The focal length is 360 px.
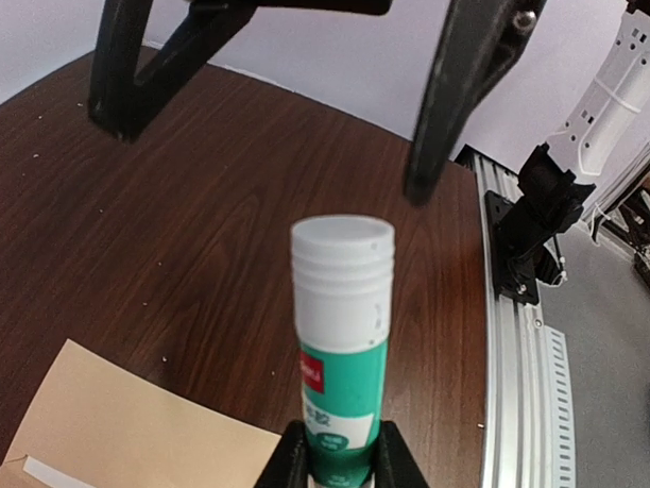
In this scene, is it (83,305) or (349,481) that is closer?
(349,481)

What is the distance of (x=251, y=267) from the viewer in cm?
31.2

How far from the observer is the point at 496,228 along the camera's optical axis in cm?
44.7

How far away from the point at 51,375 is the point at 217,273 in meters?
0.163

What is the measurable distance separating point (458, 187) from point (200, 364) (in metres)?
0.430

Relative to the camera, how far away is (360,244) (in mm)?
60

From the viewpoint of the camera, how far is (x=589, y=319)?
40.9 centimetres

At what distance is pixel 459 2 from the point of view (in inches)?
1.83

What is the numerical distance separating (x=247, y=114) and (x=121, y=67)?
0.422 meters

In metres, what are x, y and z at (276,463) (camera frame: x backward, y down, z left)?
(-0.071, 0.050, 0.011)

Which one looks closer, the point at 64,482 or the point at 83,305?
the point at 64,482

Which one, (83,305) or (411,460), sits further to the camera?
(83,305)

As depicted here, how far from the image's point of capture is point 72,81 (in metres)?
0.414

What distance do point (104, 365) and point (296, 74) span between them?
0.525 m

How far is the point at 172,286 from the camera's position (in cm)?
27.6

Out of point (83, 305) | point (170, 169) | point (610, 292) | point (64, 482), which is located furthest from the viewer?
point (610, 292)

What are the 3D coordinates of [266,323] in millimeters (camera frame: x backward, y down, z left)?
(-282, 64, 48)

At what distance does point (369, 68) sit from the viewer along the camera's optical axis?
1.757 feet

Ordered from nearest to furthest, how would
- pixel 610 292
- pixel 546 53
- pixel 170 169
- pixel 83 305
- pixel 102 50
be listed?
pixel 102 50
pixel 83 305
pixel 170 169
pixel 546 53
pixel 610 292

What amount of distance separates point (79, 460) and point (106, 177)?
0.272 meters

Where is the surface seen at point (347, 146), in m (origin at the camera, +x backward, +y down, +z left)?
(-0.482, -0.135, -0.031)

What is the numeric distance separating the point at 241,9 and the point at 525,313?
0.416 meters

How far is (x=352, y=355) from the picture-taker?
6.6 cm
